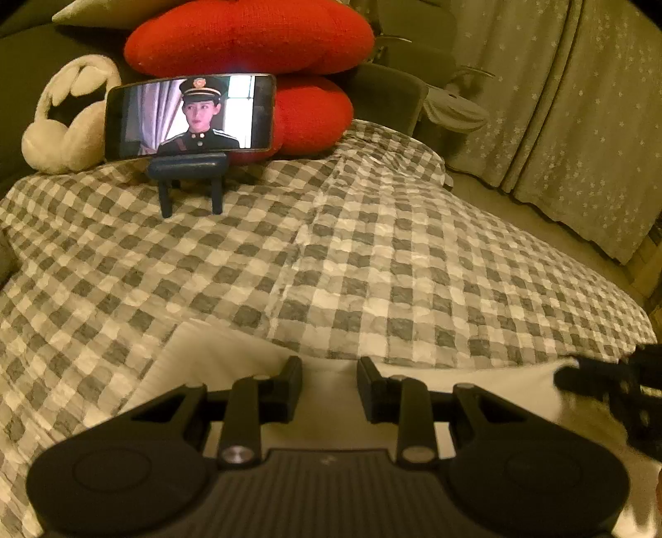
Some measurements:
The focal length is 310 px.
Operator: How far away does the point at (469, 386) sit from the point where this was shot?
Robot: approx. 4 inches
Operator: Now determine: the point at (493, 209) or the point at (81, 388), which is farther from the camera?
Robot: the point at (493, 209)
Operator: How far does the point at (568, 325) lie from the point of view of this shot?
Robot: approx. 10 inches
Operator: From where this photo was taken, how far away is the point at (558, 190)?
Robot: approx. 55 inches
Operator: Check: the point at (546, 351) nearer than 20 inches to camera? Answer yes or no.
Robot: yes
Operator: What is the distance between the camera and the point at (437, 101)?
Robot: approx. 40 inches
